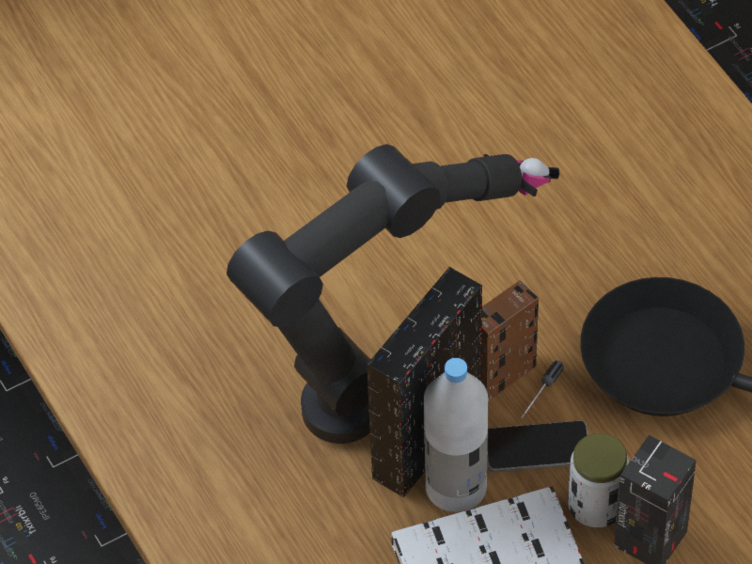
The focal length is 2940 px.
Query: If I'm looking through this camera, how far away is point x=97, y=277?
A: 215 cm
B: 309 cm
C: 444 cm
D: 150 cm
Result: C
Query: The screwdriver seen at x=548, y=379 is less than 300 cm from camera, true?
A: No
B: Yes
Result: A
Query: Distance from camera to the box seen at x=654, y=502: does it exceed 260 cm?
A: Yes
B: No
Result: A
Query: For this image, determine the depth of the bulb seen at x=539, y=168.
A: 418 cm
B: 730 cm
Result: A
